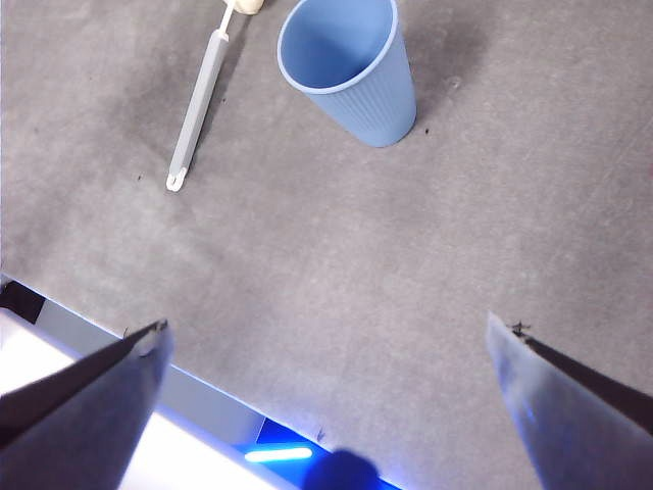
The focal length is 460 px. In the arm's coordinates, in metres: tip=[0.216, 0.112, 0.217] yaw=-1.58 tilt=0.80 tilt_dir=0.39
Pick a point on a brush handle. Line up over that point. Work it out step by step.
Brush handle: pixel (196, 113)
Where the gripper would land: (443, 379)
Error right in the image ≈ -0.216 m
Error up in the image ≈ 0.252 m
Image right, in the arm's axes = (cos(yaw), sin(yaw)) = (cos(-1.58), sin(-1.58)) = (-0.009, -1.000)
Image up, in the arm's axes = (-sin(yaw), cos(yaw)) = (1.000, -0.009)
Move = error right * image right + error up * image up = -0.216 * (-0.009, -1.000) + 0.252 * (1.000, -0.009) = (0.254, 0.214) m
Target = tip + move = (0.216, 0.112) + (0.254, 0.214) = (0.470, 0.326) m
Length of the move = sqrt(0.254^2 + 0.214^2) = 0.332 m
Lined up already (within 0.02 m)? 0.332 >= 0.02, so no
